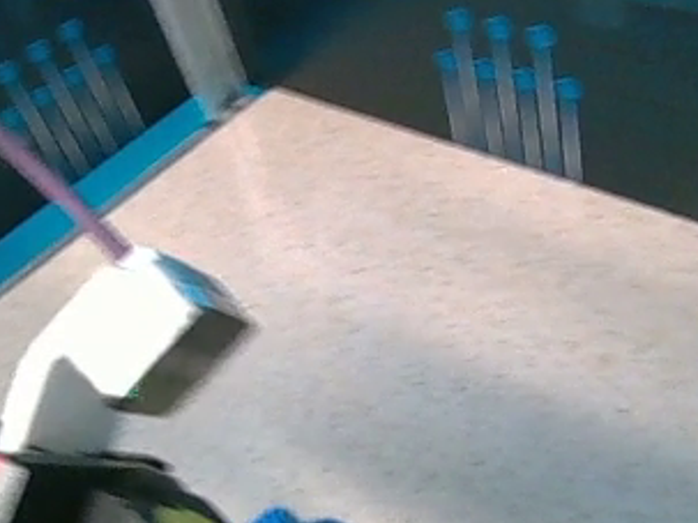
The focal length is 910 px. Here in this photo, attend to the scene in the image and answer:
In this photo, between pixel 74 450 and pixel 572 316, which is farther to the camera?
pixel 572 316

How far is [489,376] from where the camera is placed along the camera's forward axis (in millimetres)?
584

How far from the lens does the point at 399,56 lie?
75.2cm

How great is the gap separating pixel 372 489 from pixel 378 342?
0.390 feet

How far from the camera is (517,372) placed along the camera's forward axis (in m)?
0.58

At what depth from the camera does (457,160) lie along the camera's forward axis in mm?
757

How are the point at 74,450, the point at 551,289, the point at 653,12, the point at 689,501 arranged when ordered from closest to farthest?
the point at 74,450 < the point at 689,501 < the point at 653,12 < the point at 551,289

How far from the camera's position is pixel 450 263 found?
668 millimetres

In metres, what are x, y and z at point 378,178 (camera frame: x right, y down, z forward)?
(0.025, -0.070, 0.765)

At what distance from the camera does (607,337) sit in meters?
0.58

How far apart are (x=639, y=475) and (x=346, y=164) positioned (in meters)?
0.39

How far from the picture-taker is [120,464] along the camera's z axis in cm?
27.4

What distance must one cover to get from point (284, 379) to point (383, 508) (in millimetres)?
131

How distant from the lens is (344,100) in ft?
2.78

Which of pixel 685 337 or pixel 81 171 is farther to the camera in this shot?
pixel 81 171

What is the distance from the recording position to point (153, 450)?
608 mm

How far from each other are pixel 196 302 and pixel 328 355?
0.38m

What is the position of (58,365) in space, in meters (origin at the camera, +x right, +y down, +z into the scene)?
(-0.083, 0.030, 0.257)

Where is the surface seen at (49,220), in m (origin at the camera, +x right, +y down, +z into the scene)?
(-0.293, -0.041, 0.872)

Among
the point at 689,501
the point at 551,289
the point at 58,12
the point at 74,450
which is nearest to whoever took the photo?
the point at 74,450

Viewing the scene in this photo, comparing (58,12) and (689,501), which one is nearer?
(689,501)

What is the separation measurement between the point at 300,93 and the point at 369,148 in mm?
133

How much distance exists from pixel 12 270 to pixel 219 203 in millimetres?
211
